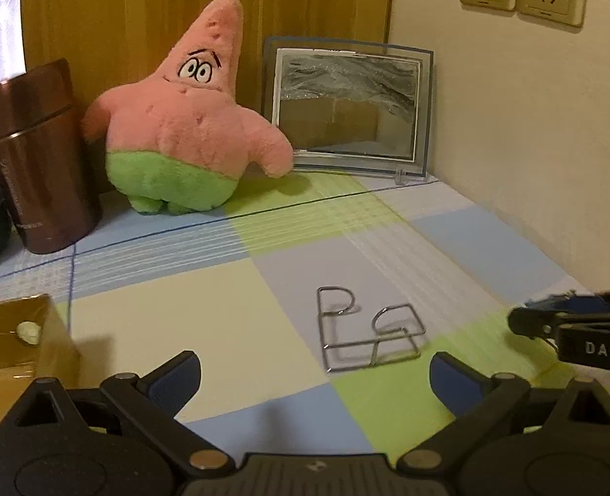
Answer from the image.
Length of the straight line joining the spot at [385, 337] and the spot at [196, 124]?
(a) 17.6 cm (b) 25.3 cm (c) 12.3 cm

b

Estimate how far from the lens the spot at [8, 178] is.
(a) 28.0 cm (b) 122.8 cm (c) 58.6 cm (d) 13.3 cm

a

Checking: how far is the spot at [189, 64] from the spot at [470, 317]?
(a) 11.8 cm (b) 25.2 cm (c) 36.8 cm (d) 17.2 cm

c

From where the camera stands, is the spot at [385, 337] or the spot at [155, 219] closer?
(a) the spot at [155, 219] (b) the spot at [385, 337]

b

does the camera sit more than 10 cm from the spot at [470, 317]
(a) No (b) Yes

b

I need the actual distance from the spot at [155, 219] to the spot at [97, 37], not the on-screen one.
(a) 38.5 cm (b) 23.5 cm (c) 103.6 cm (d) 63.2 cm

b

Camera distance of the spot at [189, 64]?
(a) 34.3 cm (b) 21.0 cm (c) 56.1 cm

a

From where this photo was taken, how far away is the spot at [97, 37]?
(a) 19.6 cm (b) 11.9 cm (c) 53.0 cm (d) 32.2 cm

d

